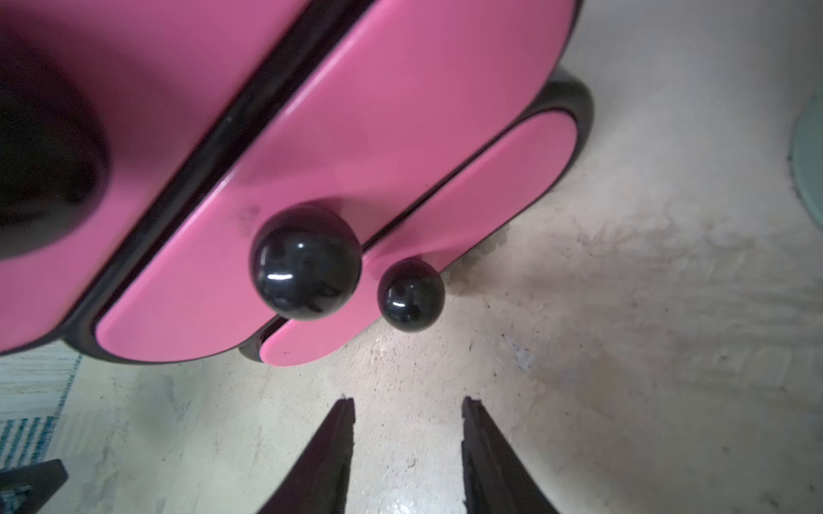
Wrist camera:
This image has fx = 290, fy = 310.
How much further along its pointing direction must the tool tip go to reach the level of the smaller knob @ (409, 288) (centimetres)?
3.9 centimetres more.
